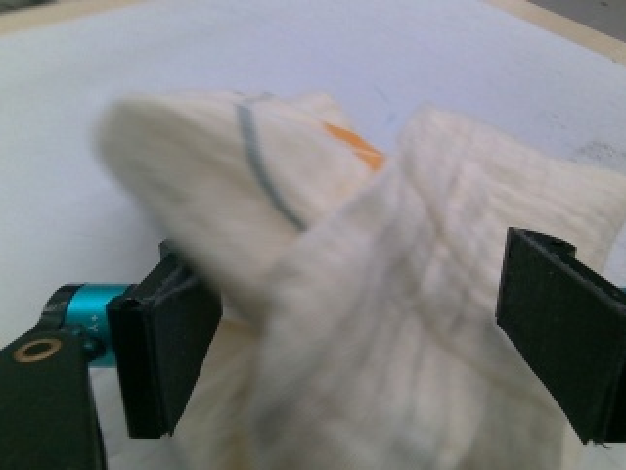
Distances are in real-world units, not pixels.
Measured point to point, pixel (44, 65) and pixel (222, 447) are 0.235 metres apart.
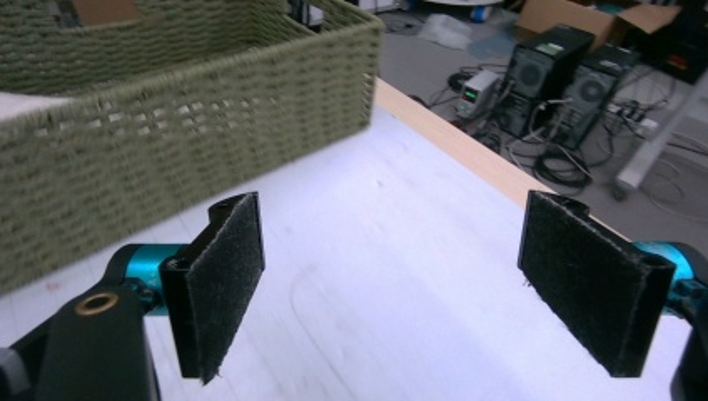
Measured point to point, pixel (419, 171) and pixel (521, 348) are 0.187 metres apart.
